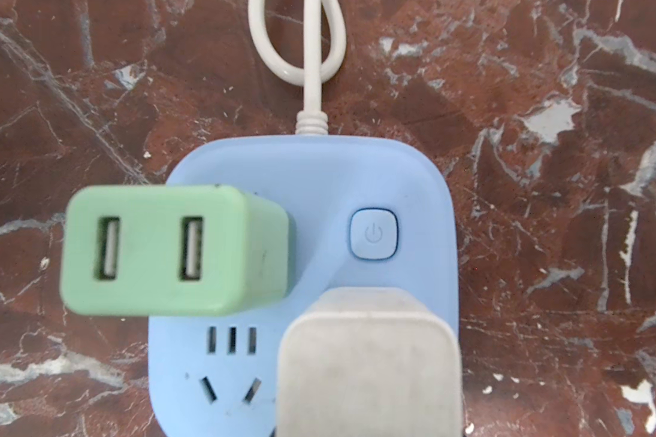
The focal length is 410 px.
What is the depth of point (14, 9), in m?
0.18
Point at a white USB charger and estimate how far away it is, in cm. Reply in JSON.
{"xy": [368, 378], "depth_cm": 7.1}
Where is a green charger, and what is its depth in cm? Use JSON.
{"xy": [169, 254], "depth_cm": 8.4}
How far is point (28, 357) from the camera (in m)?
0.16
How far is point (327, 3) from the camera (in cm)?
16.2
